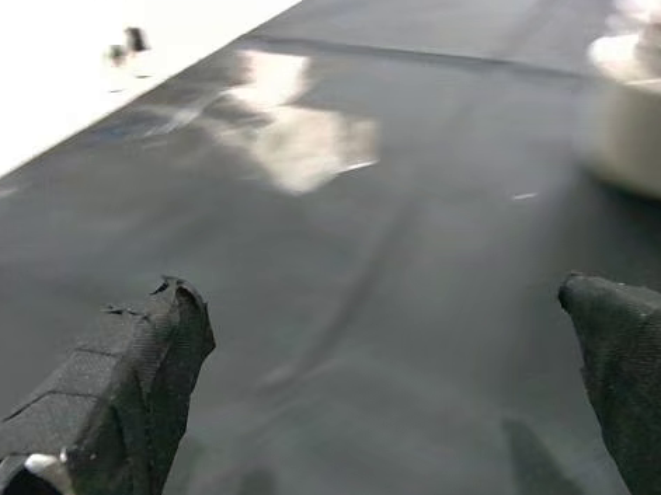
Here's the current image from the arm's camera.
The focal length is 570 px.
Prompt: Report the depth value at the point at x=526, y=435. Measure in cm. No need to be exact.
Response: 12 centimeters

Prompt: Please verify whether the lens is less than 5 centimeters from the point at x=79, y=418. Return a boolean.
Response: False

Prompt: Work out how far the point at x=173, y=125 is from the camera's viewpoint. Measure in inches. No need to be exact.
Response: 10 inches

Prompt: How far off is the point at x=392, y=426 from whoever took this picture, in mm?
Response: 130 millimeters

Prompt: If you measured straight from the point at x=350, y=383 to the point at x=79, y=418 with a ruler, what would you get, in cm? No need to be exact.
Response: 8 centimeters

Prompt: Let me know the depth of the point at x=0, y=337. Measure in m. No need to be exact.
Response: 0.16 meters

